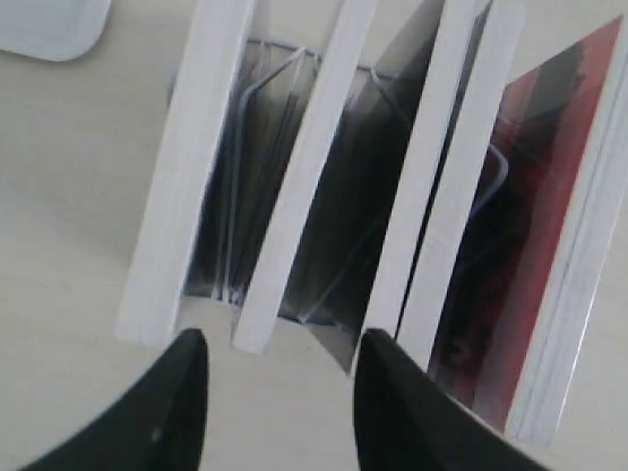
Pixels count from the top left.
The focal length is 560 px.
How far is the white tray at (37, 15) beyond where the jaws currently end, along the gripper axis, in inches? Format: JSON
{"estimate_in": 12.9}
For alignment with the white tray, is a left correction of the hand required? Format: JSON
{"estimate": true}
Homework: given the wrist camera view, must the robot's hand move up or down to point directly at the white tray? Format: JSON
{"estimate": "up"}
